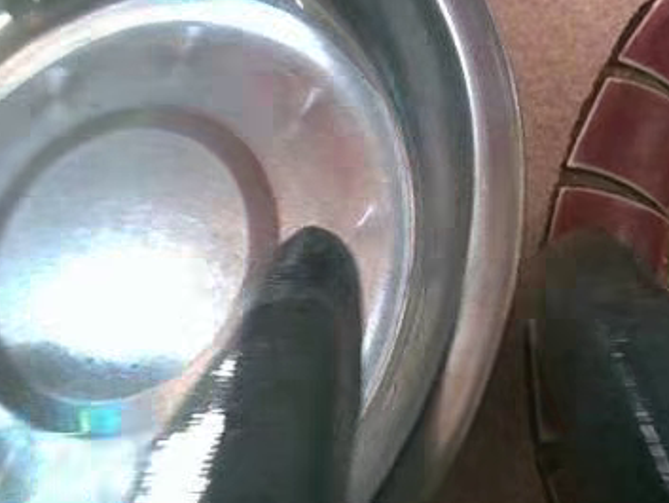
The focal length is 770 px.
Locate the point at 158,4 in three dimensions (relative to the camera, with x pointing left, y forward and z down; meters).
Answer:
(0.038, 0.166, -0.053)

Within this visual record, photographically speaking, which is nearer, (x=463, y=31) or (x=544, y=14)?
(x=463, y=31)

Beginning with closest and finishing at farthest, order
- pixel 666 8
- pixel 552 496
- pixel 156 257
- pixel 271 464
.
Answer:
pixel 271 464
pixel 552 496
pixel 666 8
pixel 156 257

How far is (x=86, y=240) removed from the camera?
160 millimetres

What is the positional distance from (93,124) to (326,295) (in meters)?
0.103

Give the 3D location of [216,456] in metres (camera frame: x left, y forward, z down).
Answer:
(0.009, 0.062, 0.016)

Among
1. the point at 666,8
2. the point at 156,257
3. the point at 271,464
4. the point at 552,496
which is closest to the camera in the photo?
the point at 271,464

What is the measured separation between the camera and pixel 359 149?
139mm

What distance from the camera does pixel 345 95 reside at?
143mm

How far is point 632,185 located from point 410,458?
5.7cm

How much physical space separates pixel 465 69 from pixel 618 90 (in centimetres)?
2.8

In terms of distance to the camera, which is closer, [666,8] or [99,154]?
[666,8]

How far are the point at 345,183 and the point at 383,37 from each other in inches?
1.06

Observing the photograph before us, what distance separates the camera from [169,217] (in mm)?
154

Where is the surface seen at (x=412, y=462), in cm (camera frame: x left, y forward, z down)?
(-0.9, 8.7, 2.4)

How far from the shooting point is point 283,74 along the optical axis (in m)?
0.151

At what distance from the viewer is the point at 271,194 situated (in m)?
0.146

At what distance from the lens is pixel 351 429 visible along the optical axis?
2.82 inches

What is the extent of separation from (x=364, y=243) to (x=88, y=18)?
0.088 metres

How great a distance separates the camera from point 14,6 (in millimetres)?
171

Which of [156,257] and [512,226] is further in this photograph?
[156,257]

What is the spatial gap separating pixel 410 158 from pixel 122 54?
0.075 m

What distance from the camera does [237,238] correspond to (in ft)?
0.479
